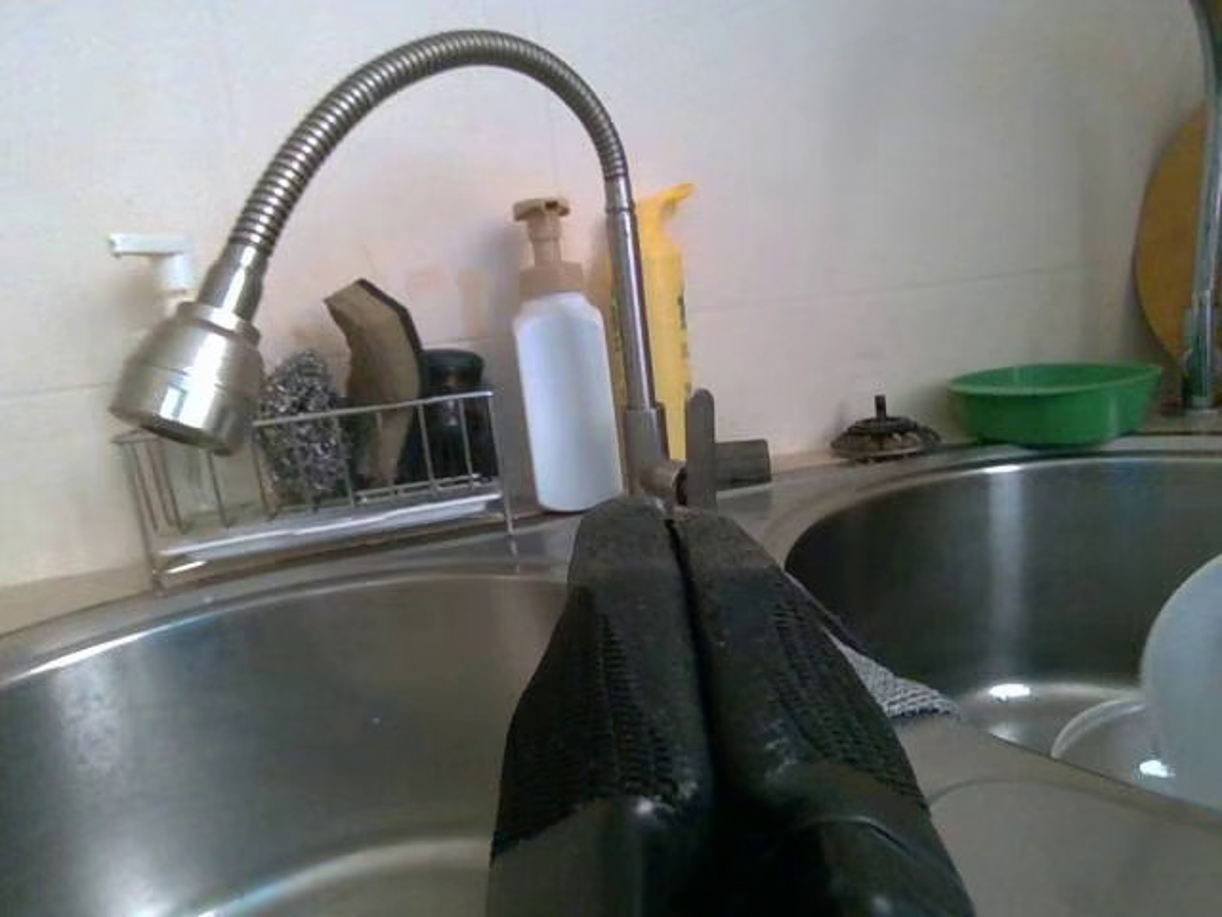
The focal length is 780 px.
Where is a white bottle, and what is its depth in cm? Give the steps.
Position in the image: (558, 325)
Endpoints: (517, 360), (606, 348)
Size in the image = √((606 − 517)² + (360 − 348)²) = 90 px
True size ≈ 5.3 cm
Depth = focal length × true size ÷ size in the image = 780 × 5.3 ÷ 90 = 45.9 cm
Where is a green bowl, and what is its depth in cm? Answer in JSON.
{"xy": [1083, 419], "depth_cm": 50.8}
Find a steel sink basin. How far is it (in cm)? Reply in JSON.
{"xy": [281, 749], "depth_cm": 39.7}
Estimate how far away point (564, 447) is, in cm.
47.3
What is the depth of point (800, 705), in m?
0.060
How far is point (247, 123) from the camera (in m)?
0.455
